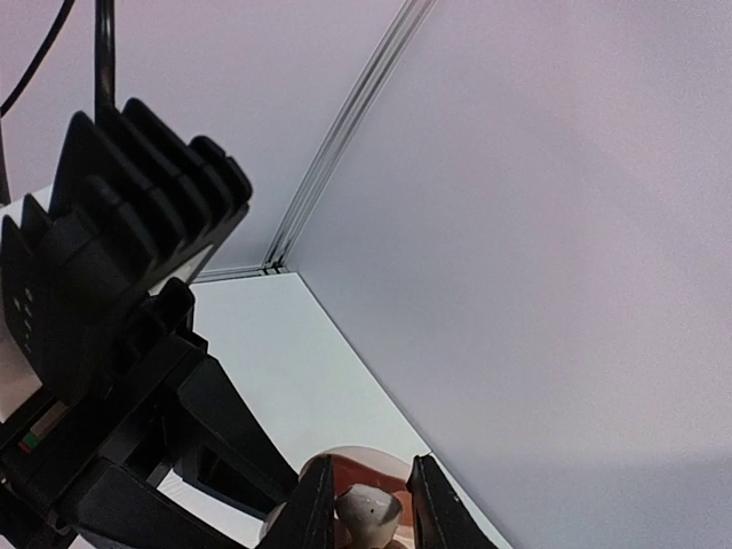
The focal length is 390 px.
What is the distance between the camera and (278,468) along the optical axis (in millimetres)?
103

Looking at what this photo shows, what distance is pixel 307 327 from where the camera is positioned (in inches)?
27.33

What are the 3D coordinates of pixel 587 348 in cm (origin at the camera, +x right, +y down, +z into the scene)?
(28.6, 9.8, 44.8)

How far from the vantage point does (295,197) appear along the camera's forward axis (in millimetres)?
749

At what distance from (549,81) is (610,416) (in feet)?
1.499

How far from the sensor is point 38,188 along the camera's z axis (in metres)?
0.376

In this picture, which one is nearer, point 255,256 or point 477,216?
point 477,216

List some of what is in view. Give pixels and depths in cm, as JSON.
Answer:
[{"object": "case lid", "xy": [364, 467], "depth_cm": 9.3}, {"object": "earbud", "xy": [367, 518], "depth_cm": 8.1}]

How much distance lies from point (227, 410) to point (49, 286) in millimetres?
79

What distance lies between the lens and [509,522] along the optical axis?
0.530m

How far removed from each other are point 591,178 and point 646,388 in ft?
0.911

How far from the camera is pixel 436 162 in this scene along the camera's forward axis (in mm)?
573

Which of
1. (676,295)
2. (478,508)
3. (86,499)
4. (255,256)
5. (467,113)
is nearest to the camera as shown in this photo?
(86,499)

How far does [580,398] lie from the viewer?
0.456 m

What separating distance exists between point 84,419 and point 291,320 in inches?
24.24

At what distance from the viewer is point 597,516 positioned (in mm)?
436

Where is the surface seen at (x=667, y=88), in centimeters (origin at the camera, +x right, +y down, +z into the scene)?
(36.5, -22.5, 34.0)

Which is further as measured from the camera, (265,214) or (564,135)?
(265,214)
